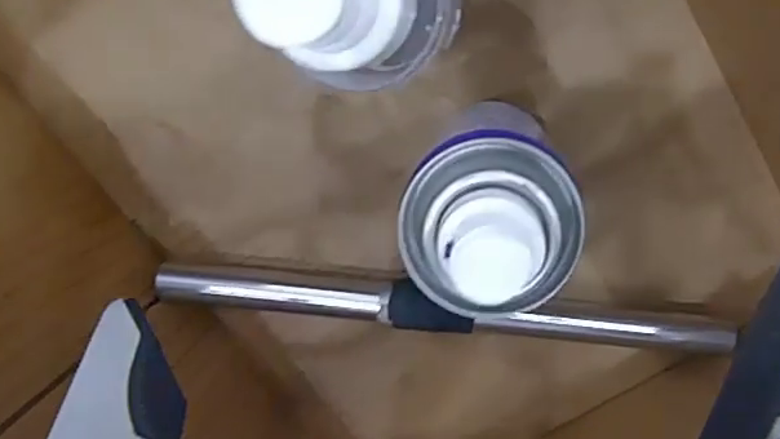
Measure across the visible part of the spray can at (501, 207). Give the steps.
Actual span: about 4.2 cm
Edges: (406, 267), (566, 168)
Apparent span = sqrt((566 - 406)^2 + (267 - 168)^2) = 188 px
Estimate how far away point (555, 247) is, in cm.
13.6
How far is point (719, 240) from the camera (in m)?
0.233
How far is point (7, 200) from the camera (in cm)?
20.0
